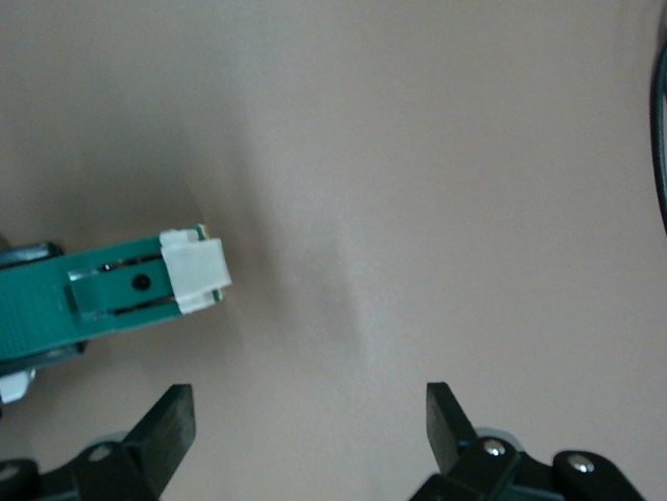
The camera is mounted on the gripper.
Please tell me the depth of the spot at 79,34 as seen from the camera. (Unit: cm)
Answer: 22.2
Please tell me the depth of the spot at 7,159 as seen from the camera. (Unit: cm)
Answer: 21.9
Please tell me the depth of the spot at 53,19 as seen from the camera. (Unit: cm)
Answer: 22.0
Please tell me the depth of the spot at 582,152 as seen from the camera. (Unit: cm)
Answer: 28.2
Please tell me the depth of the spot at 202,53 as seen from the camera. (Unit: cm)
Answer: 23.4
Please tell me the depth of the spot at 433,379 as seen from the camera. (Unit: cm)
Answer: 27.2
